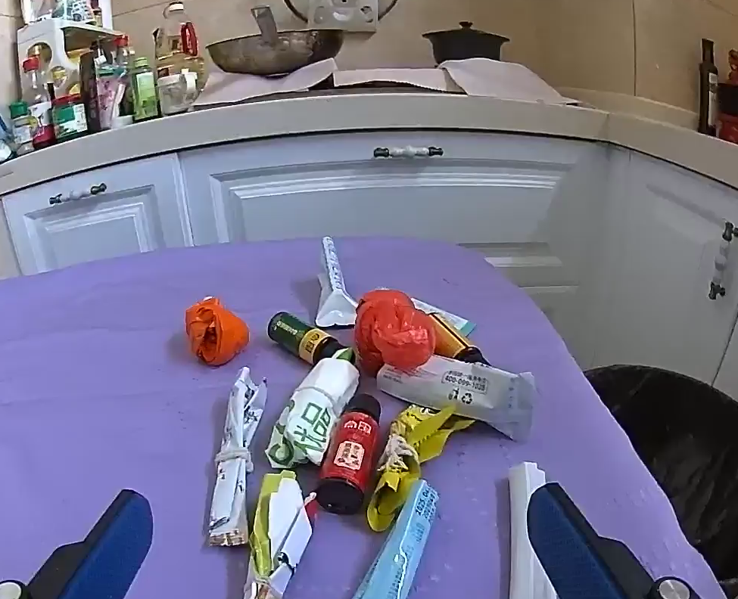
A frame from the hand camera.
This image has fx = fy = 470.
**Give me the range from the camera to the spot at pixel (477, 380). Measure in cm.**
approx. 24.4 cm

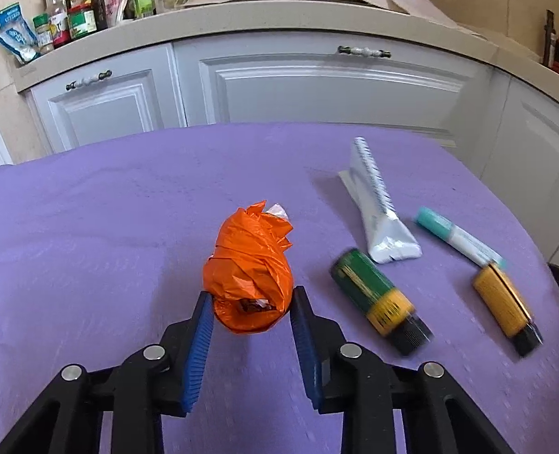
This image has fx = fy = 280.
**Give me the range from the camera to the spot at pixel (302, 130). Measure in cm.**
approx. 31.2 cm

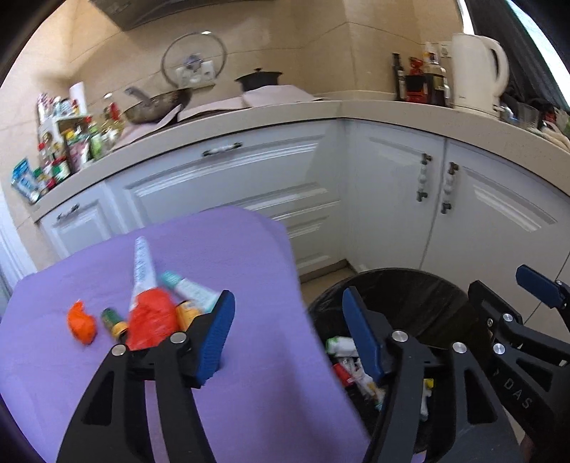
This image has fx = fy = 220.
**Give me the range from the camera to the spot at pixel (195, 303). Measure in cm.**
approx. 19.1 cm

